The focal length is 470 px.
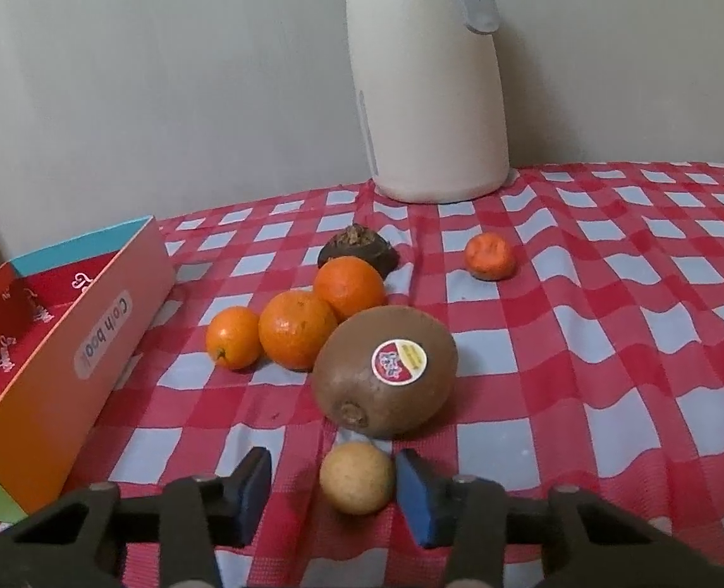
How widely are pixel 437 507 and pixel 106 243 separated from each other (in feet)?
1.087

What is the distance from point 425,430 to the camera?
0.176m

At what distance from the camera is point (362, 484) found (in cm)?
13.8

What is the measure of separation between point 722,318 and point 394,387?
18.4 cm

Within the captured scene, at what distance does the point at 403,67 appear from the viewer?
1.078 ft

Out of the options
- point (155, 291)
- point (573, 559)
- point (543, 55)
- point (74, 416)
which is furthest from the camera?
point (543, 55)

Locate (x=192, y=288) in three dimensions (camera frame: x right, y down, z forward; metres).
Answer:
(-0.123, -0.006, 0.328)

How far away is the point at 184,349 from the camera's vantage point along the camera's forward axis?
0.845 ft

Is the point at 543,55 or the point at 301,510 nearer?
the point at 301,510

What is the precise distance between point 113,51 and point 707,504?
2.077ft

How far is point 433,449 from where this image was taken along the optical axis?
16.7cm

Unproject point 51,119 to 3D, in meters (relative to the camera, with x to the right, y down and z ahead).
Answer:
(-0.396, -0.243, 0.488)

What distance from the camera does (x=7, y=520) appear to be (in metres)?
0.150

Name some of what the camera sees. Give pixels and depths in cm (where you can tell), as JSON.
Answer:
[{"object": "small flattened orange fruit", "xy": [491, 257], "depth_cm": 25.9}, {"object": "red sticker", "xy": [386, 370], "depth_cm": 15.7}, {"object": "red-and-white checked tablecloth", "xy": [661, 361], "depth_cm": 17.9}, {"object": "dark wrinkled fruit", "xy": [358, 247]}, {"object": "small round tan fruit", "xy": [358, 476], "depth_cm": 13.9}]

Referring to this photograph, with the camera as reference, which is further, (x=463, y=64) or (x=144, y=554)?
(x=463, y=64)

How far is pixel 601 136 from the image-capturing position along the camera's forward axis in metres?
0.448

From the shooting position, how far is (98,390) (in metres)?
0.218

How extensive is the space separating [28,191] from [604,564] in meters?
0.735
